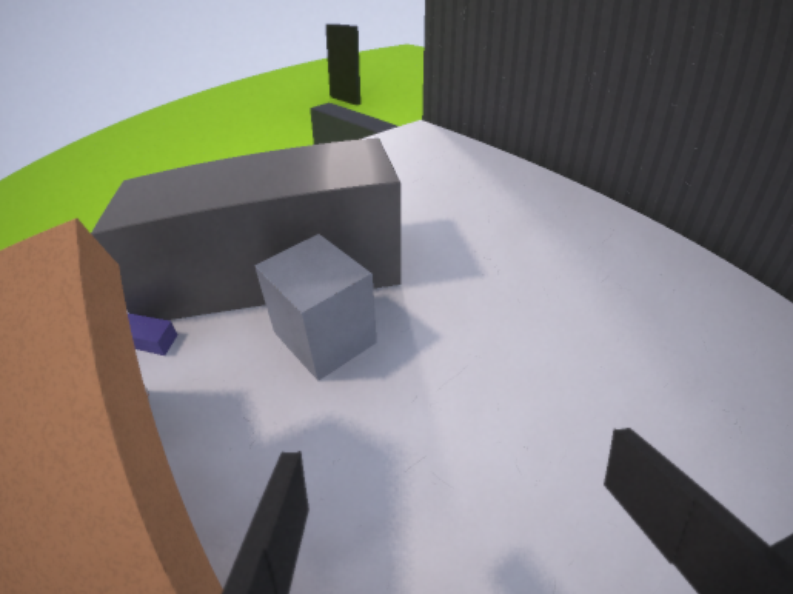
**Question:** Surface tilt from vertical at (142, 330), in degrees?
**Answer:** about 89°

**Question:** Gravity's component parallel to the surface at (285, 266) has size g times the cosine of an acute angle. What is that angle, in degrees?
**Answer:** about 90°

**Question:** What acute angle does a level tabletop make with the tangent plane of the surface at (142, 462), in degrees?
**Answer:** about 90°

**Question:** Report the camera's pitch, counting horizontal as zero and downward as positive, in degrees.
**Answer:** about 43°

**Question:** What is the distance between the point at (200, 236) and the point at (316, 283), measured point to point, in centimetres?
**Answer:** about 9 centimetres

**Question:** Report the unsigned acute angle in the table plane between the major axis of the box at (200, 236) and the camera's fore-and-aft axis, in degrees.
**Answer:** about 78°

